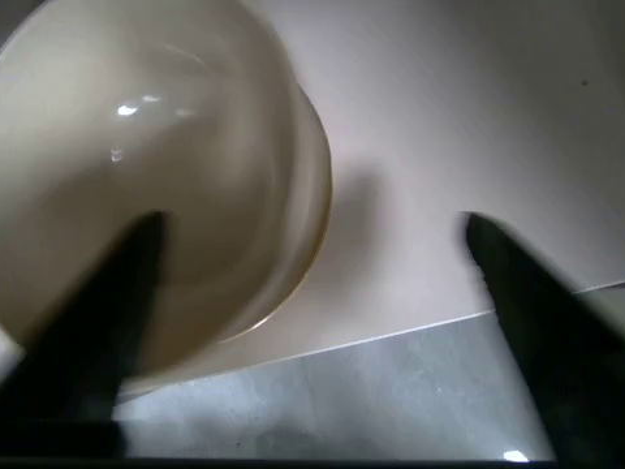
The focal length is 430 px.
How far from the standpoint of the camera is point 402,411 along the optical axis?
0.613m

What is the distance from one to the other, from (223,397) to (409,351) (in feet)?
0.944

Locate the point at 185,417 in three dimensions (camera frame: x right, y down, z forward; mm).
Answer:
(-197, 282, 640)

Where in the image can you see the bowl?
[132, 170]

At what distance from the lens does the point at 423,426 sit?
1.992ft

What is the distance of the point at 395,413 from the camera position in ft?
2.013

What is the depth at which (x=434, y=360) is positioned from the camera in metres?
0.620

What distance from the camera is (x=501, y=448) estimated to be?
59.7cm

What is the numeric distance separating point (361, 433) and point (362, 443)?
0.048 feet

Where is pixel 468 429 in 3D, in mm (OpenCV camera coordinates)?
(213, 269, 600)

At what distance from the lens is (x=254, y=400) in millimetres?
634

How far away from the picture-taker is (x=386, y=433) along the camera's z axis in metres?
0.612

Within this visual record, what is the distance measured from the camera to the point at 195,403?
0.641 meters
